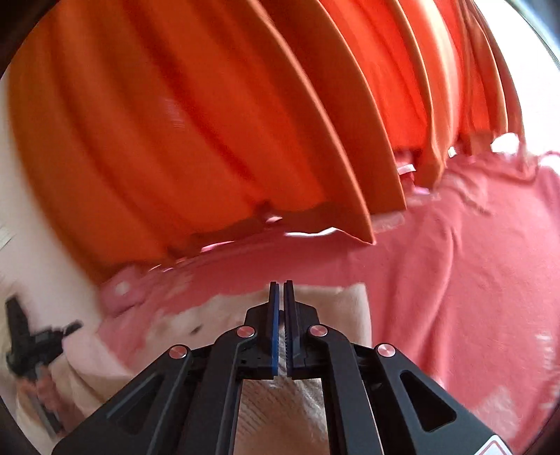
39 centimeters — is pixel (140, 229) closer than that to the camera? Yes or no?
no

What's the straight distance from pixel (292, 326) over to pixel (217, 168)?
46.8 centimeters

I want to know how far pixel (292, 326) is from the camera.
8.8 centimeters

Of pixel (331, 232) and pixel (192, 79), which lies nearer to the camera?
pixel (192, 79)

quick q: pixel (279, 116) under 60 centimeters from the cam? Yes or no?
yes

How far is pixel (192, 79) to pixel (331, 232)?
48.1 centimeters

